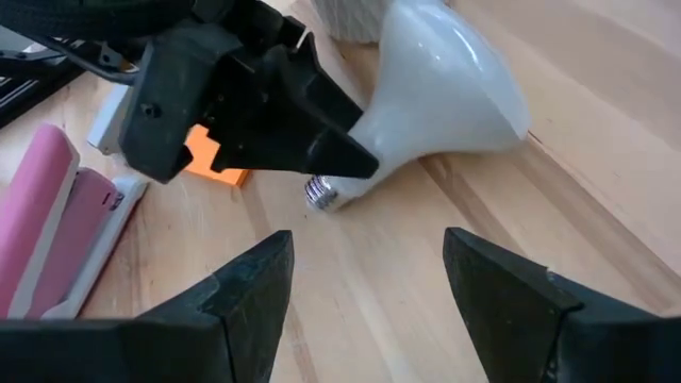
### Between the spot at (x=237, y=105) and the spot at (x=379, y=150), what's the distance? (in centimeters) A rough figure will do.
About 8 cm

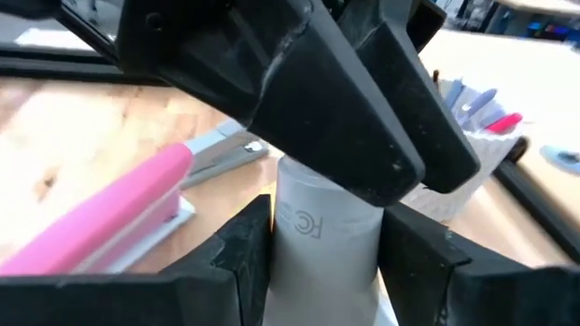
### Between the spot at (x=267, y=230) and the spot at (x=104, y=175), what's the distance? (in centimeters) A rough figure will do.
About 31 cm

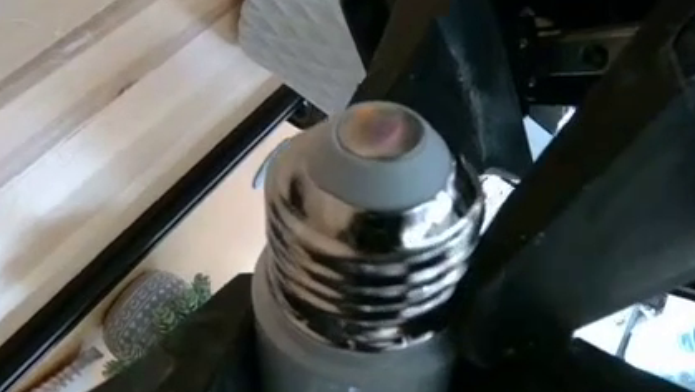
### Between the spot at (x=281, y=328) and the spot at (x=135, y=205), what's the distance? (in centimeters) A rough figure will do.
About 30 cm

